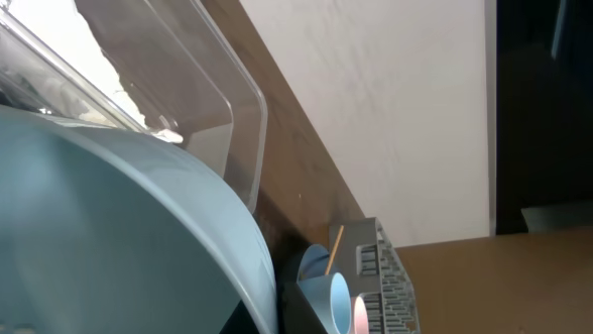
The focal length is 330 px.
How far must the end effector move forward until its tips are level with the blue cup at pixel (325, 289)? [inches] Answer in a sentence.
Looking down the gripper's axis, the fingertips are behind the blue cup at pixel (325, 289) by 9.0 inches.
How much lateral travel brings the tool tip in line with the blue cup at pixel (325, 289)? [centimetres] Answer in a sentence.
Taken left-right from the claw, the blue cup at pixel (325, 289) is located 6.4 centimetres to the right.
